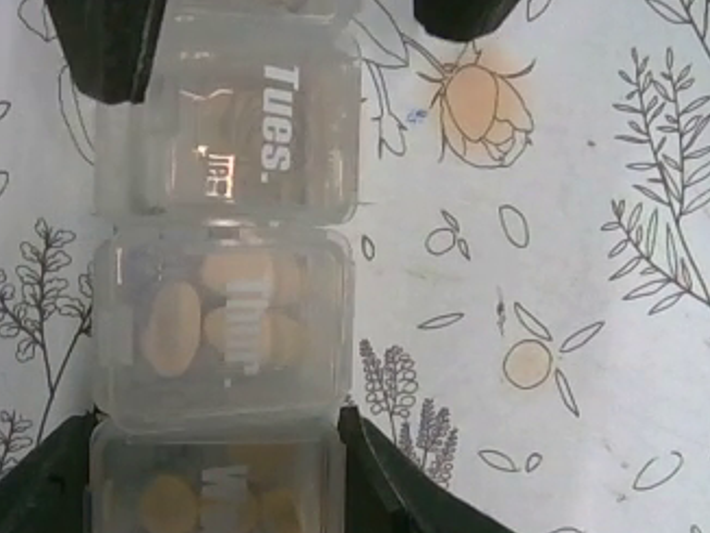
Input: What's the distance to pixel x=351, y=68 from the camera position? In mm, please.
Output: 149
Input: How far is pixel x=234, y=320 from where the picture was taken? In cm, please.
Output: 13.1
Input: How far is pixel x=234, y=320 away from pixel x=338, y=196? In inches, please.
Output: 1.2
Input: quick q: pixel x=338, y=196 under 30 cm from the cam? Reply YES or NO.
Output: YES
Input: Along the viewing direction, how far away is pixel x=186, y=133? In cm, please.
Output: 13.3
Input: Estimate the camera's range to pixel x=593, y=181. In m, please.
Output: 0.165
